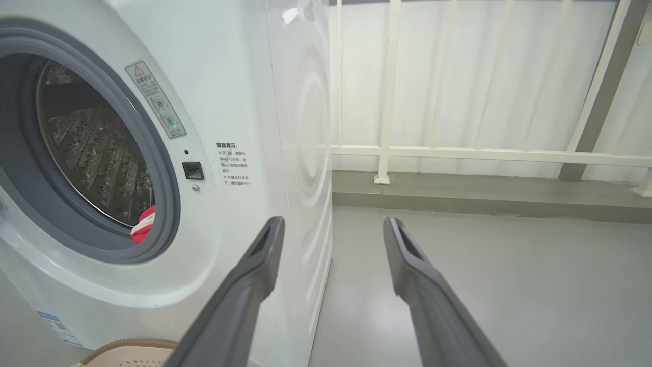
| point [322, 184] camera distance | 22.0 in |
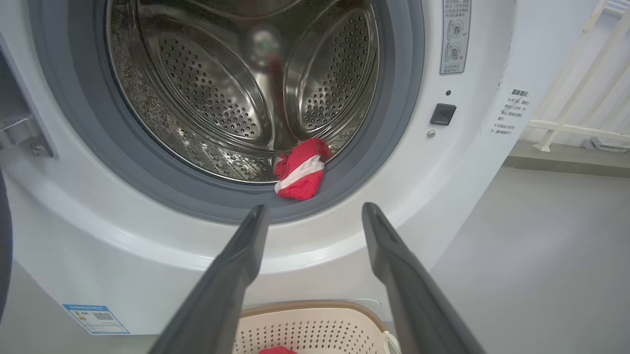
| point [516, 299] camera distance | 23.7 in |
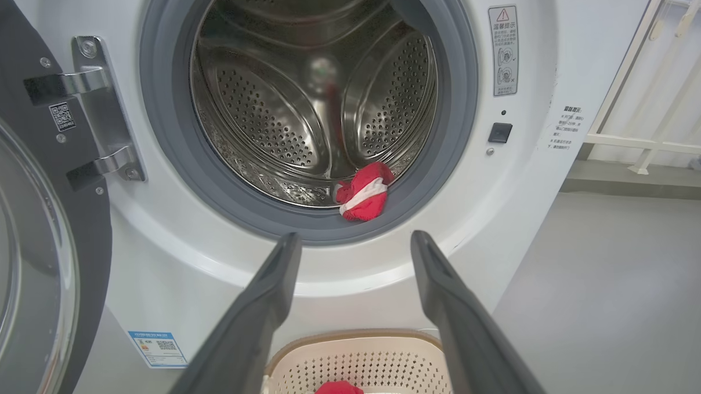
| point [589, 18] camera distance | 9.1 in |
